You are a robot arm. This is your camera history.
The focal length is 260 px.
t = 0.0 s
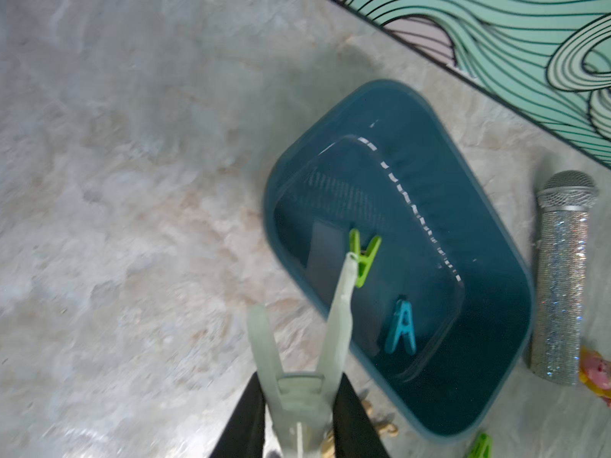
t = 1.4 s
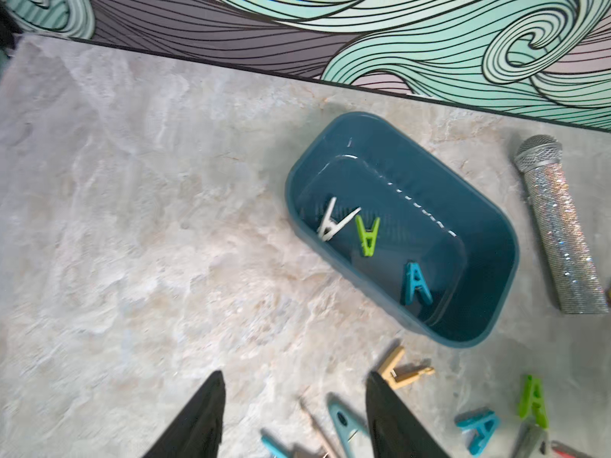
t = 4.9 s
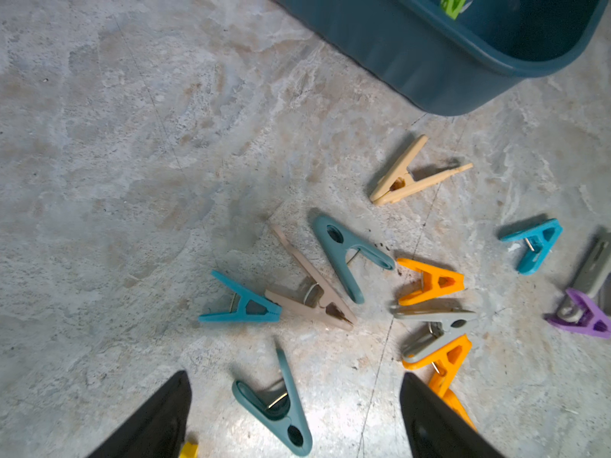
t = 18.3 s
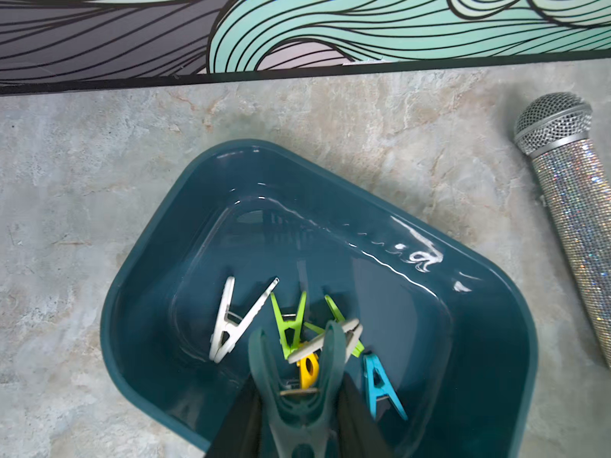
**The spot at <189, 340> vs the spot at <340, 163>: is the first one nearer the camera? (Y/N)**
Y

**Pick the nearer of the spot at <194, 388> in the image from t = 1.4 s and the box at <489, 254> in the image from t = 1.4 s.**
The spot at <194, 388> in the image from t = 1.4 s sits closer.

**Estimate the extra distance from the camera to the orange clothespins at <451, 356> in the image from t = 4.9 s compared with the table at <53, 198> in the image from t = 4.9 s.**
The orange clothespins at <451, 356> in the image from t = 4.9 s sits 2.6 cm further back.

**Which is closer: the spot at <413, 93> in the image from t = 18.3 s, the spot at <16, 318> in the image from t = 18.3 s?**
The spot at <16, 318> in the image from t = 18.3 s is nearer the lens.

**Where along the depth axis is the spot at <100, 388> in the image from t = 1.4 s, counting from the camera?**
I'd say 23.2 cm.

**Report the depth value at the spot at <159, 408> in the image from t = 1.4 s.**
The spot at <159, 408> in the image from t = 1.4 s sits about 23.6 cm away.

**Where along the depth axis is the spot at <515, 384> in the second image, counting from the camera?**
I'd say 30.4 cm.

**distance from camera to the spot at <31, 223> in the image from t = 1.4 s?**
26.2 cm or so.

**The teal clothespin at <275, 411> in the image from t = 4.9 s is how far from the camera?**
Close to 15.0 cm.

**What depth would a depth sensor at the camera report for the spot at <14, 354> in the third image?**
Somewhere near 13.5 cm.

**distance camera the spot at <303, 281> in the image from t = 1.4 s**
Looks like 29.5 cm.

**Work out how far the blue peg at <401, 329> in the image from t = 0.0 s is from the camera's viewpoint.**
Maybe 24.7 cm.

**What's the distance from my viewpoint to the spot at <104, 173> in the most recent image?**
It's about 22.1 cm away.

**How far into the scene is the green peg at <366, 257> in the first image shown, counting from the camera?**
Looks like 23.6 cm.

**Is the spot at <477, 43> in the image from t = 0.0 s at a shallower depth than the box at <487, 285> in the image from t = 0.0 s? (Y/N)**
N

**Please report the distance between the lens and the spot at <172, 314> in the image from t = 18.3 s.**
It's about 19.5 cm away.

